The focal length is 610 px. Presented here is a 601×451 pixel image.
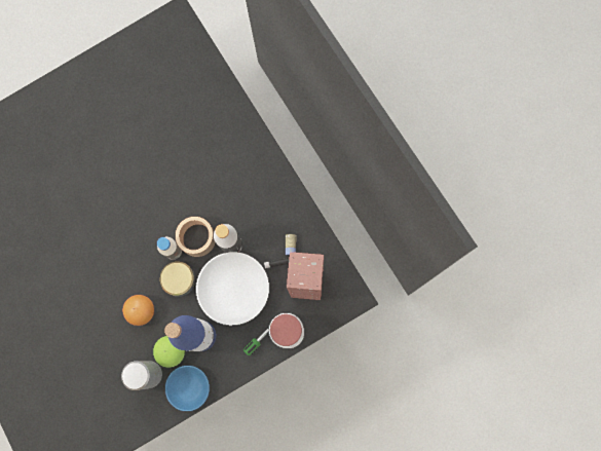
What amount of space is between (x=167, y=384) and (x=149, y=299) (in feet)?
0.695

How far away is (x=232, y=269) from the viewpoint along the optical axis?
1.511 metres

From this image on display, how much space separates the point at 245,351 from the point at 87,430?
1.425 ft

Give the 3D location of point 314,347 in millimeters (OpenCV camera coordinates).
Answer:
(48, 418, 2063)

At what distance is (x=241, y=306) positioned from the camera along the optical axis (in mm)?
1491

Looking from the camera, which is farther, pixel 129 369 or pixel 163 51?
pixel 163 51

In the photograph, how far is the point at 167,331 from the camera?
118.9 centimetres

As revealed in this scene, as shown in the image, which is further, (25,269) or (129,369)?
(25,269)

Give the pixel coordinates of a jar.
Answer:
(287, 331)

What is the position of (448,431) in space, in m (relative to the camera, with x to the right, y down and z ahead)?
(0.483, 0.677, 1.992)

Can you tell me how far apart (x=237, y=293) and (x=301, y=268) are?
0.885 ft

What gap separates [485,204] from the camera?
7.064 feet

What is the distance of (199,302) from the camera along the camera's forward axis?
1.458 meters

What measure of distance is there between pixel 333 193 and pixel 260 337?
84.1 centimetres

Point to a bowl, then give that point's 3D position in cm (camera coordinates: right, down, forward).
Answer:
(187, 388), at (-27.6, 39.9, 145.2)

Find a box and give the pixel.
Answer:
(305,275)

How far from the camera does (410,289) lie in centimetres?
199.4

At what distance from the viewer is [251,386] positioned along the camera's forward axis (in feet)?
6.693

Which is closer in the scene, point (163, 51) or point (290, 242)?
point (290, 242)

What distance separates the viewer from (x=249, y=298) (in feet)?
4.907
